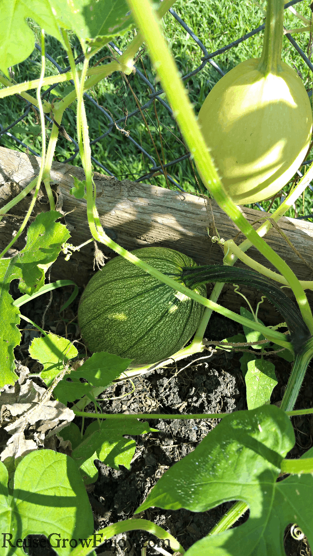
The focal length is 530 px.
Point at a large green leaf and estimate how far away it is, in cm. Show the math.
Position in the image: (39, 250)
Endpoints: (23, 293), (56, 211)
Size in the image = sqrt((56 - 23)^2 + (293 - 211)^2) = 88 px
Real size: about 10.4 cm
Depth = focal length * real size / size in the image = 530 * 10.4 / 88 = 62.6 cm
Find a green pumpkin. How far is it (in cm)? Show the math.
Position in the image: (139, 308)
Endpoints: (80, 330), (204, 286)
Size in the image = sqrt((204 - 80)^2 + (330 - 286)^2) = 132 px
Real size: about 18.0 cm
Depth = focal length * real size / size in the image = 530 * 18.0 / 132 = 72.3 cm
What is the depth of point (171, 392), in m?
0.79
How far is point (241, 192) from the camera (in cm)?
60.7
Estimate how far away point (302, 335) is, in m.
0.64
